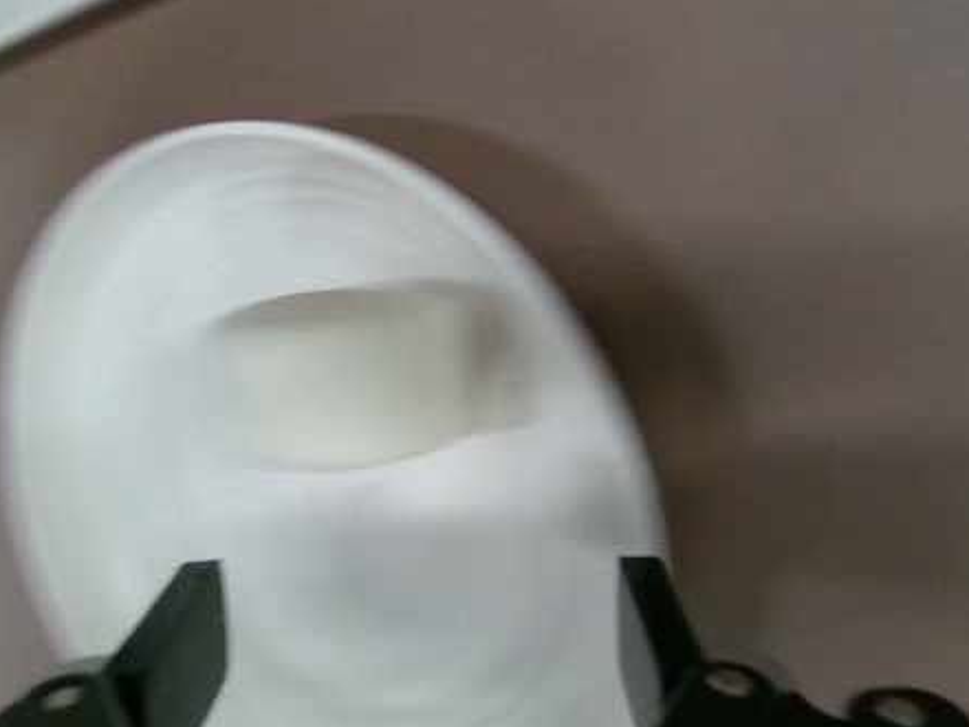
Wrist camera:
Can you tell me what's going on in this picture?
A blurry close-up shows a pale, cream-coloured piece resting on a white plate on a brownish surface, with dark gripper fingers at the bottom edge.

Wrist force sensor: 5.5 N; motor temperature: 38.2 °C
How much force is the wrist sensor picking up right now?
The wrist force sensor reads 5.5 N.

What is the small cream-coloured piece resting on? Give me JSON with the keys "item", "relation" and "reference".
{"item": "cream-coloured piece", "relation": "on", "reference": "white plate"}

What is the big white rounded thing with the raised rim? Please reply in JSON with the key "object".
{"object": "plate"}

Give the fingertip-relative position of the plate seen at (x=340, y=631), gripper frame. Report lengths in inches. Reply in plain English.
The move is 1.1 in left, 1.8 in down and 2.7 in forward.

